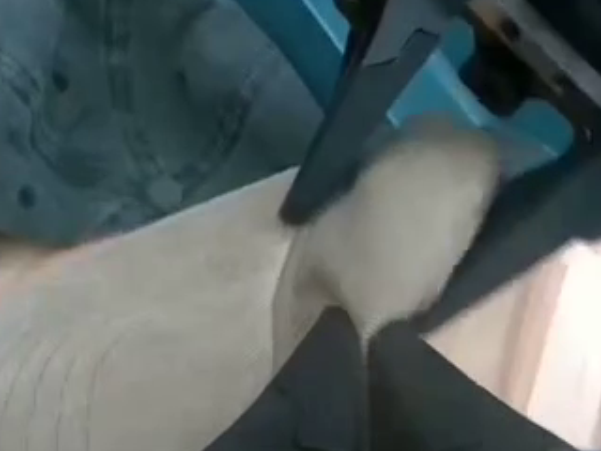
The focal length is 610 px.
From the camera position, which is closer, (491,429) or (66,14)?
(491,429)

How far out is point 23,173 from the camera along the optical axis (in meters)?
0.24

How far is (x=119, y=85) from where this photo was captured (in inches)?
11.15

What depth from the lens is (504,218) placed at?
144mm

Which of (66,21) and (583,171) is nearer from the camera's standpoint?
(583,171)

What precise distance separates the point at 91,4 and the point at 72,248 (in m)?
0.11

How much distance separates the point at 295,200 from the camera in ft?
0.47

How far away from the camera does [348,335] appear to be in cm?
9.2

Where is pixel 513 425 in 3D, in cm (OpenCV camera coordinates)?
(2.3, 2.1, 6.5)

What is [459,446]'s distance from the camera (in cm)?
6.1

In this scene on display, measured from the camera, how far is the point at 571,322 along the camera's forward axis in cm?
36.3

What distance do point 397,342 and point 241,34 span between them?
22.2 centimetres

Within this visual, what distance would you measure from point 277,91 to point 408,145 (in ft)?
0.47

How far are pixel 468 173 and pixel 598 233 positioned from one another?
0.112ft

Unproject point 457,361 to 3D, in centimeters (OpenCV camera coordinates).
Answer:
(8.0, 7.0, 31.1)

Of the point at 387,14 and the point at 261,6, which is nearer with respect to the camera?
the point at 387,14

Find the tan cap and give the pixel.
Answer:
(299, 292)

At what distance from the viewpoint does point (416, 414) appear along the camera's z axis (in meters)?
0.07
